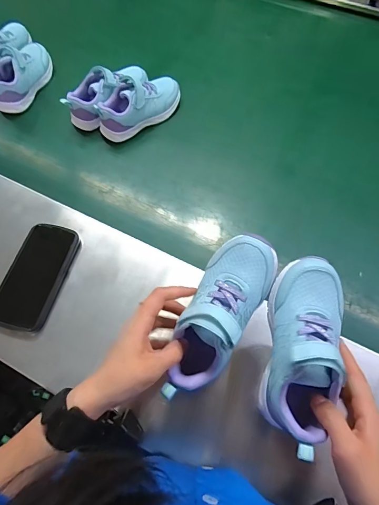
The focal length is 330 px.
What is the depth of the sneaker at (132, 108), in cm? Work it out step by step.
Edge pixels: (99, 128), (179, 87)
Actual span parallel to the image plane ≈ 17.3 cm
Span in pixels = √((179 - 99)² + (128 - 87)²) = 90 px
Depth = focal length × actual span / span in pixels = 330 × 17.3 / 90 = 63.4 cm
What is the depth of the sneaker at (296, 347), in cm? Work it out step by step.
Edge pixels: (317, 257), (297, 457)
Actual span parallel to the image plane ≈ 19.7 cm
Span in pixels = √((317 - 297)² + (457 - 257)²) = 201 px
Depth = focal length × actual span / span in pixels = 330 × 19.7 / 201 = 32.3 cm
